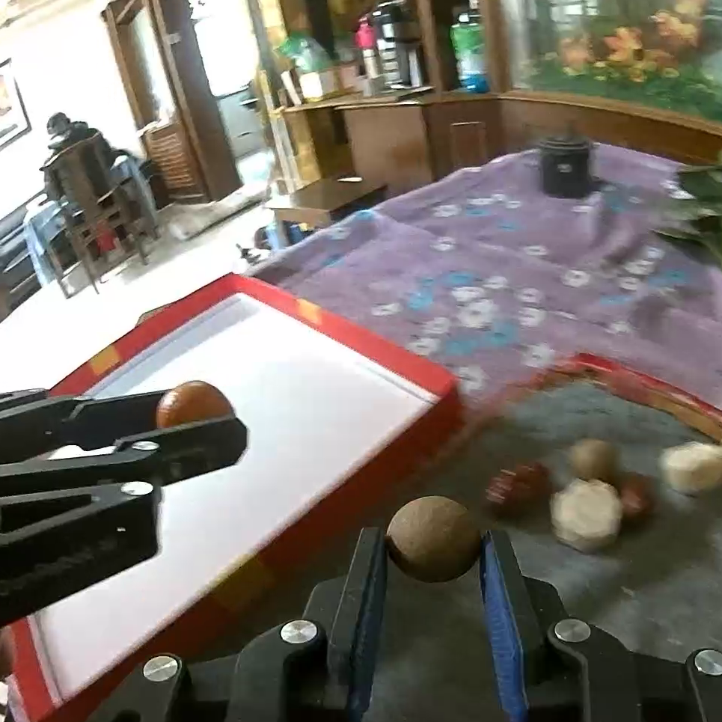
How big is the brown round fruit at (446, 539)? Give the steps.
Physical span ≈ 2.4 cm
Endpoints: (387, 539), (479, 539)
Span in the image = 479 − 387 = 92 px
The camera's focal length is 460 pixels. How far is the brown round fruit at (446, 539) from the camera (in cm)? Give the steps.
Distance from the camera = focal length × physical span ÷ span in the image = 460 × 2.4 ÷ 92 = 12.0 cm
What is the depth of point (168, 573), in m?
0.189
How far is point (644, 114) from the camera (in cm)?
90.6
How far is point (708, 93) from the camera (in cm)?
78.9
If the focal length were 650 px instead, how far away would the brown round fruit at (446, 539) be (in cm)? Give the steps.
Distance from the camera = focal length × physical span ÷ span in the image = 650 × 2.4 ÷ 92 = 17.0 cm
